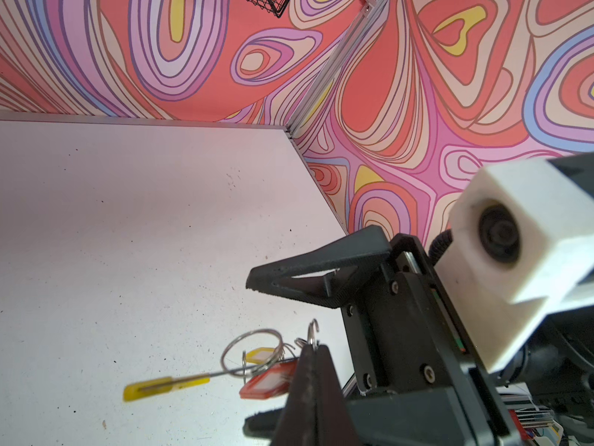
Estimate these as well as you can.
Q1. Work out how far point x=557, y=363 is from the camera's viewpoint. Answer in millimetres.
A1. 152

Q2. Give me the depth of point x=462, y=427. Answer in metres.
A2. 0.087

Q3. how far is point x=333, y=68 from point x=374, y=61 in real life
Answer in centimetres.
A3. 14.2

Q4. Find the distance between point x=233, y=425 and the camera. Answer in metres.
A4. 0.421

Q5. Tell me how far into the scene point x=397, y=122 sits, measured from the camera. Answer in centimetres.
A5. 69.6

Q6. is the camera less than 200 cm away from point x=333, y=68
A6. yes

